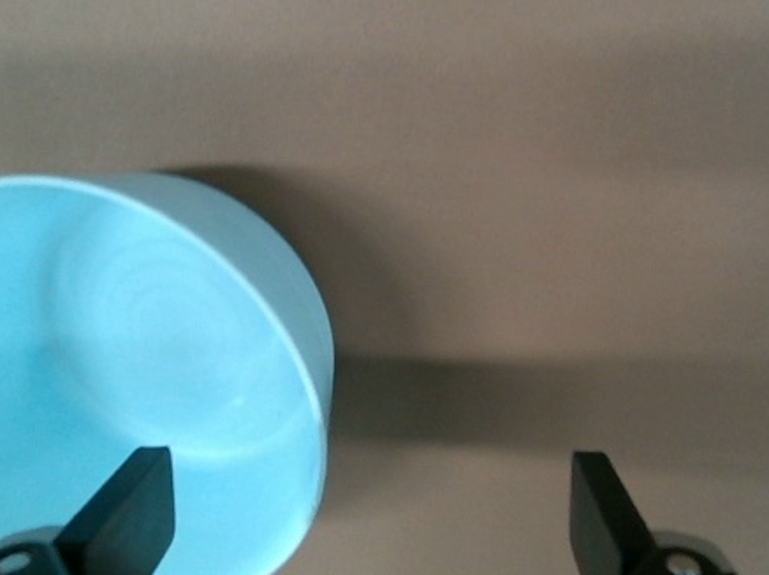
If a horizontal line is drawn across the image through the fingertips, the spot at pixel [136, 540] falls below it.
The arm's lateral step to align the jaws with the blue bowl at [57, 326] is 9.9 cm left.
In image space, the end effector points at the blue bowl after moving up.
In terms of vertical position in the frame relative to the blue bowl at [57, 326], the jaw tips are further down.
